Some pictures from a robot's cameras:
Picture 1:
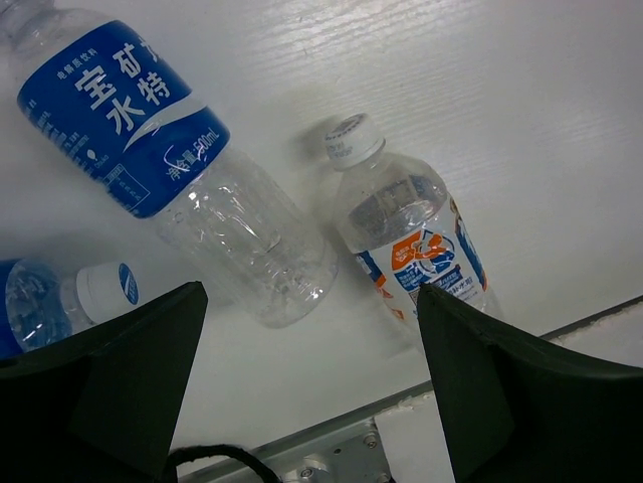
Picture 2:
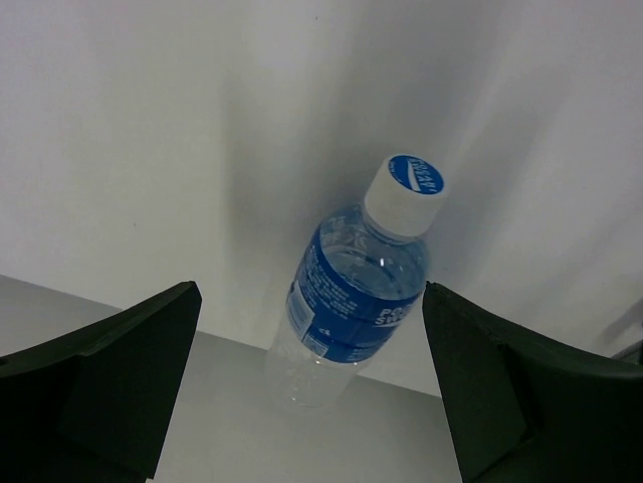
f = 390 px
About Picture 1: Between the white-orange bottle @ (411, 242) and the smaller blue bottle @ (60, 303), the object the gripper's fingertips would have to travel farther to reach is the smaller blue bottle.
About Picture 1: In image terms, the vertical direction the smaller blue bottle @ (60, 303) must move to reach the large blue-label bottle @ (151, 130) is up.
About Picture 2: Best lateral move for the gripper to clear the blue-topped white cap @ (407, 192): left.
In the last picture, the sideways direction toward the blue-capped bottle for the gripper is right.
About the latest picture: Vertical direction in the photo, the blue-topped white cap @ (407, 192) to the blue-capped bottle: down.
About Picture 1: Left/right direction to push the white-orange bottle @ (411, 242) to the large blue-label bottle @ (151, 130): left.
